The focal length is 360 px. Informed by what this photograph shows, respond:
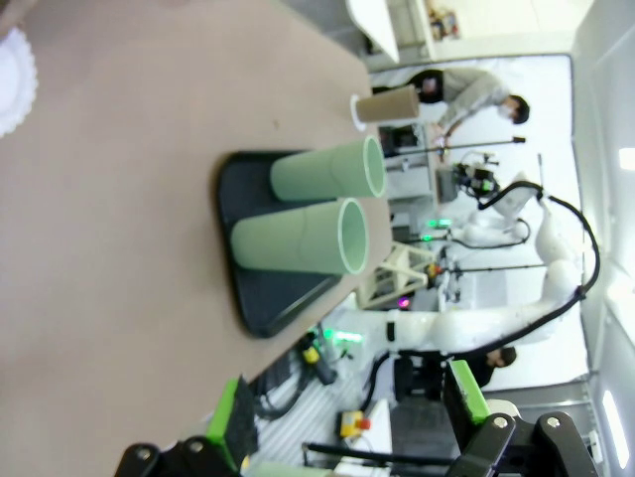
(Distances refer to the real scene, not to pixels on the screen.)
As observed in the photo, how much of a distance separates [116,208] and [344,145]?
1.004ft

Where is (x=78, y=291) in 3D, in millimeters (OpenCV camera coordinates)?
(-212, 42, 267)

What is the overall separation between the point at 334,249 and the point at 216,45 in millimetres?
325

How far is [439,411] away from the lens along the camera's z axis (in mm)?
3167

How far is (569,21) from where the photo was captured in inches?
92.36

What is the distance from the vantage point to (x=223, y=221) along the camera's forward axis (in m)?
0.441

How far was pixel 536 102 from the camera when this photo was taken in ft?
9.510

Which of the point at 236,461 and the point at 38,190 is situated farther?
the point at 38,190

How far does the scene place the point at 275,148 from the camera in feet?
1.846

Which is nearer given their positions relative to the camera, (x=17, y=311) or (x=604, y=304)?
(x=17, y=311)

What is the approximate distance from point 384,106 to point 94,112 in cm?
72.2

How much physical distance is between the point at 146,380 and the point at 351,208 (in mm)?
306

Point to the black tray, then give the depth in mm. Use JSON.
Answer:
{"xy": [259, 298], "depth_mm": 505}

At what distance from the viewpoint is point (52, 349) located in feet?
0.775

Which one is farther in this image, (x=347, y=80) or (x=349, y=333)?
(x=349, y=333)

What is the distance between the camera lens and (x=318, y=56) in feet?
2.362

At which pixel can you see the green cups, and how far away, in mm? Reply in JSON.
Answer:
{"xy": [303, 239], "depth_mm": 401}

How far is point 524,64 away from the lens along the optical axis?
2733 mm

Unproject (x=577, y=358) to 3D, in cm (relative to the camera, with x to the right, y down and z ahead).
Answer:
(320.3, 140.9, 348.7)
